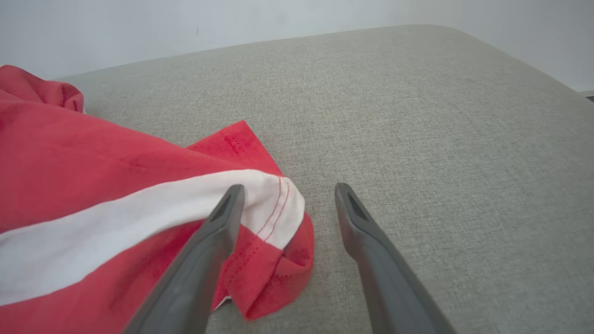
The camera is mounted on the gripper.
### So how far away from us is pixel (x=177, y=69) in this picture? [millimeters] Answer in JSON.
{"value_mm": 280}

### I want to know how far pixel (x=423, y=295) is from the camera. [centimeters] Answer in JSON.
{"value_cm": 6.1}

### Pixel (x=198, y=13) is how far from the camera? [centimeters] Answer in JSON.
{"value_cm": 45.4}

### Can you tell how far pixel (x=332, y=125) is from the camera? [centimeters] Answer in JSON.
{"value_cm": 17.7}

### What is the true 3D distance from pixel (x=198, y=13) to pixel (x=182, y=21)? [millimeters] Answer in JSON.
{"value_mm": 40}

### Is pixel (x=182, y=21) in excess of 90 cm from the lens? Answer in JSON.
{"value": false}

